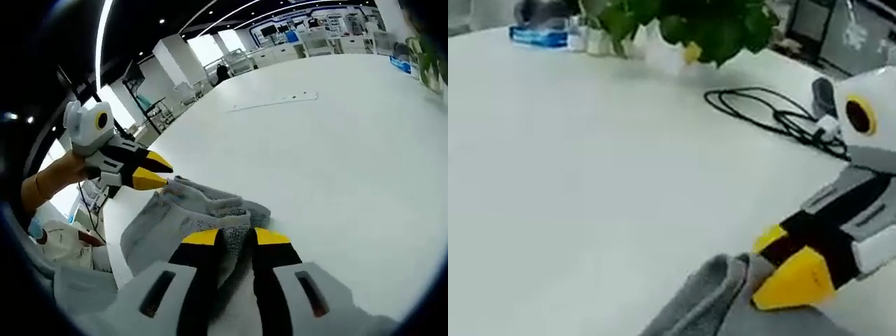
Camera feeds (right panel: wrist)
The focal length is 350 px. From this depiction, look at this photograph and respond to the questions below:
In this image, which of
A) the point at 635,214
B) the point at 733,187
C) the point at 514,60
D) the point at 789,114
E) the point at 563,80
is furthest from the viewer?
the point at 789,114

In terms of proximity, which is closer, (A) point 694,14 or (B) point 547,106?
(B) point 547,106

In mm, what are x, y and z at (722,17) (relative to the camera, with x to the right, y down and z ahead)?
(101, -282, 603)

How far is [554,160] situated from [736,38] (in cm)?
42.4

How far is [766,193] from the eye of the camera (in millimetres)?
406

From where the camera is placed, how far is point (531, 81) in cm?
54.3

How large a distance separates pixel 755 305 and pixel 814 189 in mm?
309

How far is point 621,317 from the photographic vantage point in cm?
21.4

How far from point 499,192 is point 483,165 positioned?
5.1 cm

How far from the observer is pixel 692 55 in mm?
660

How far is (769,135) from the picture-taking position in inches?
22.65

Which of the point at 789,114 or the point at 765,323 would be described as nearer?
the point at 765,323

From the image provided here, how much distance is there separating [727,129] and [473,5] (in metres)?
2.572

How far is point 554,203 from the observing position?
29.5 centimetres

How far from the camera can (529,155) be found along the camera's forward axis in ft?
1.150

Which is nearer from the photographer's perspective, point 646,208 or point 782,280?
point 782,280

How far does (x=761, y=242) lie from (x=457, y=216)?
24.3 centimetres

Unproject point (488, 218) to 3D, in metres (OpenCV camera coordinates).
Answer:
(-0.151, 0.037, 0.259)

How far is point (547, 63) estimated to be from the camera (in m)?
0.647

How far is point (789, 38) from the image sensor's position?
21.389 ft

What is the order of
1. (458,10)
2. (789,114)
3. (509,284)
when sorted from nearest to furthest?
(509,284) → (789,114) → (458,10)

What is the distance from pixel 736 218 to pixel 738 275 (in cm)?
14.9

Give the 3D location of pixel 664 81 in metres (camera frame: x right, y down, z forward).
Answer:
(-0.010, -0.171, 0.676)
